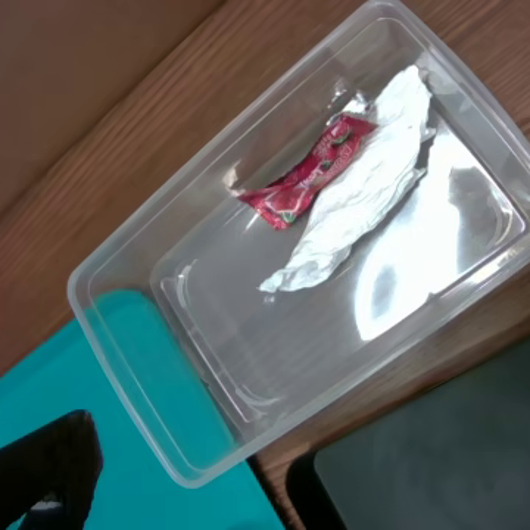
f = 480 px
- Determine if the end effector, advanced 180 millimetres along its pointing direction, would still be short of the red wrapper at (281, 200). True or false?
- True.
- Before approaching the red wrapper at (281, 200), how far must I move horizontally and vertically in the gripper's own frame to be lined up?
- 37 millimetres to the left, then 44 millimetres down.
